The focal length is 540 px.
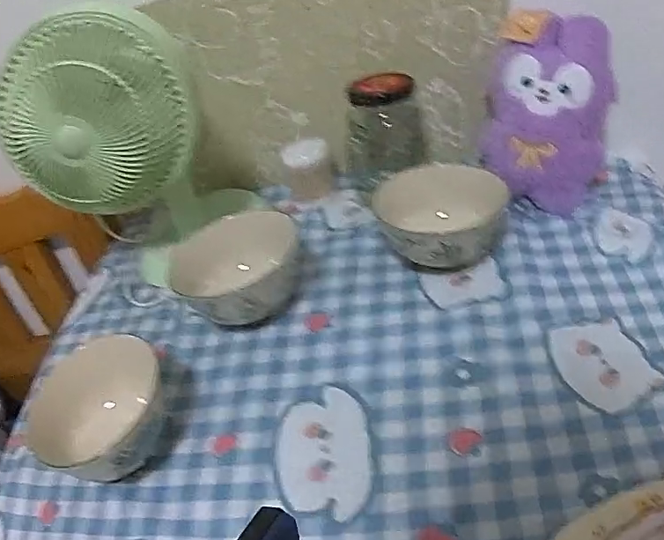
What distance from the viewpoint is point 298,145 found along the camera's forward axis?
62.9 cm

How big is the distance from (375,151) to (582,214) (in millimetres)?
231

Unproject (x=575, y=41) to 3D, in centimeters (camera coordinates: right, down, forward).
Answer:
(23.4, -25.1, 49.5)

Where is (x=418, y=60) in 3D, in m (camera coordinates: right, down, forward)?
(0.086, -0.245, 0.594)

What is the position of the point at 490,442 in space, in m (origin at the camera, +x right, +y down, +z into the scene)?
(0.108, 0.120, 0.350)

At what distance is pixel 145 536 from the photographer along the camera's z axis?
0.355 m

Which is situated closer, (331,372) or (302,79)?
(331,372)

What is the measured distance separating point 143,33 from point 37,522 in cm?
40.3

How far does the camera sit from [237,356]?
48.0 cm

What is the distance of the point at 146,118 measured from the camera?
43.5 cm

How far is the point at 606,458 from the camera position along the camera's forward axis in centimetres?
31.4

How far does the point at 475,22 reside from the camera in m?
0.555

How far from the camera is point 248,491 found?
36.6cm

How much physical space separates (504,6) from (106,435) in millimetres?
577

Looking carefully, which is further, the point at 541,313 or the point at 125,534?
the point at 541,313

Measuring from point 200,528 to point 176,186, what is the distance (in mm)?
371

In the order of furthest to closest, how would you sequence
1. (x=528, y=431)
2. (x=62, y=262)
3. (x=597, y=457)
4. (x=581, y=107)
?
(x=62, y=262) → (x=581, y=107) → (x=528, y=431) → (x=597, y=457)

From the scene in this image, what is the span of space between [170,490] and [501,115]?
473 mm

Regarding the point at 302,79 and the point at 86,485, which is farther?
the point at 302,79

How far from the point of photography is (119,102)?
1.368ft

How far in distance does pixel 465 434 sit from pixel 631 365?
0.147 m

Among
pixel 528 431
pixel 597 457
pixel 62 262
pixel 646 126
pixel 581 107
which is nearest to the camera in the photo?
pixel 597 457

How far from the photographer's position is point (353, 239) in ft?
1.894
